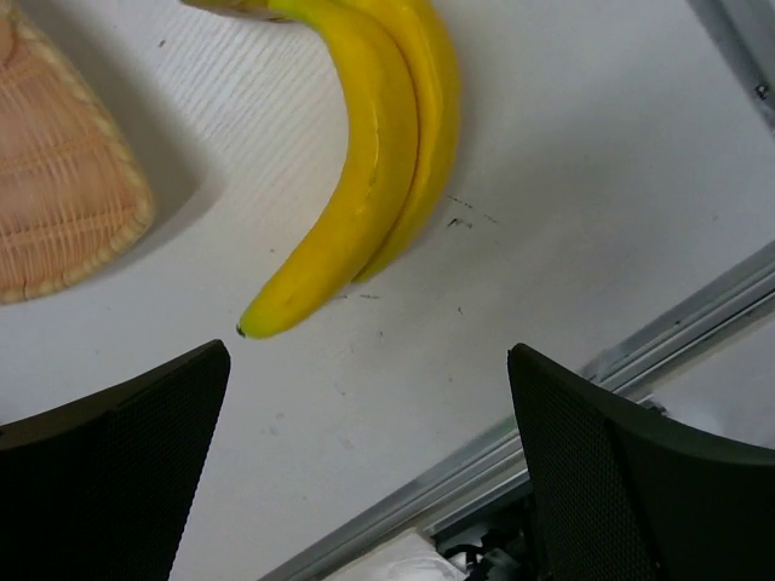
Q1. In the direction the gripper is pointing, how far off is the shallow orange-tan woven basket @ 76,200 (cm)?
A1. 12

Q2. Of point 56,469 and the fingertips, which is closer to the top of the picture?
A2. the fingertips

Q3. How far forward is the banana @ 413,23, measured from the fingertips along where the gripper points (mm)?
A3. 109

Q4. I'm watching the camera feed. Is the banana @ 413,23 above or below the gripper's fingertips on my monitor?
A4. above

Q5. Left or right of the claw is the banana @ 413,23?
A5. right

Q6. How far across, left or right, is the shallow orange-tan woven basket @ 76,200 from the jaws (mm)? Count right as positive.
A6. -163

